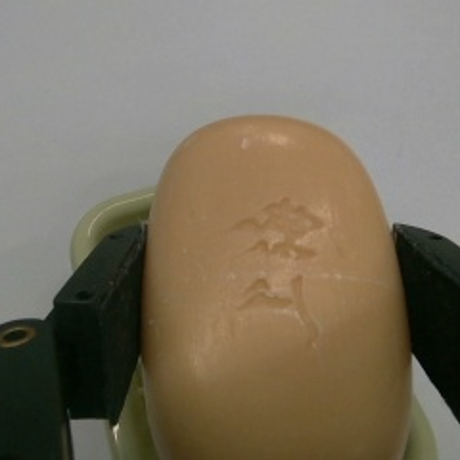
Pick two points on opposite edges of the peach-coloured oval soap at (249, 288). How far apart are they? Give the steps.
Real size ≈ 5.3 cm
Edge pixels: (144, 288), (401, 288)
Size in pixels = 401 - 144 = 257 px
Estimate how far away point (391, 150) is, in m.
0.205
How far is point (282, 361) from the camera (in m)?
0.072
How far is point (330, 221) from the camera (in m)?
0.084
